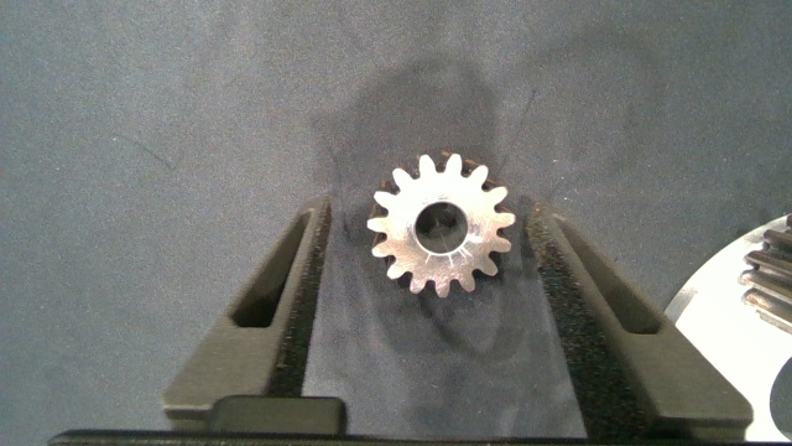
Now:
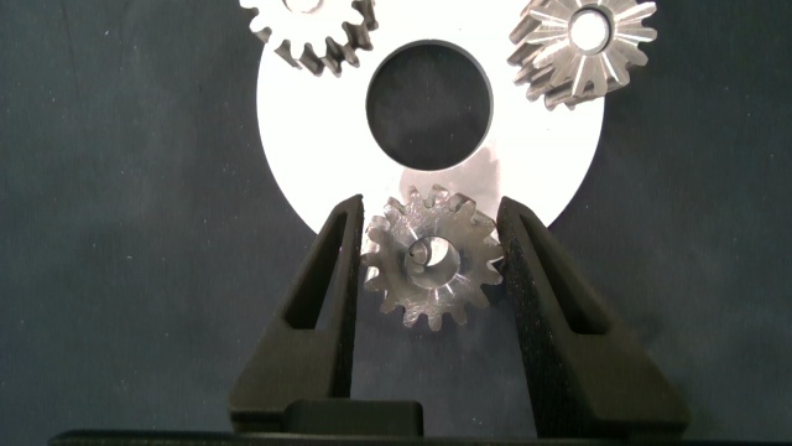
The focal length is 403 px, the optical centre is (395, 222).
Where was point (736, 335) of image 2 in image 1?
out of view
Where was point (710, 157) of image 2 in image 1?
out of view
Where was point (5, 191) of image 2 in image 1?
[344, 267]
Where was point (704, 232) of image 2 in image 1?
out of view
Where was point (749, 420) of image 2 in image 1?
out of view
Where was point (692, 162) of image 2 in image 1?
out of view
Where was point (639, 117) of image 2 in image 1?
out of view
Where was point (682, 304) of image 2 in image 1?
out of view
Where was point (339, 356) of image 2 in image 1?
on the gripper
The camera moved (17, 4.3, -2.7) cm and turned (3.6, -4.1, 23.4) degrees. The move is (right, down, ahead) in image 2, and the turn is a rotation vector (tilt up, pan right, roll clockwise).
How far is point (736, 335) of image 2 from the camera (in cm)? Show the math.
Same point in image 1: out of view, so can't triangulate
Depth by eye ≈ 17.9 cm
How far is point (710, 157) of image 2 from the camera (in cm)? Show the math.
Same point in image 1: out of view, so can't triangulate
Depth by eye ≈ 16.7 cm
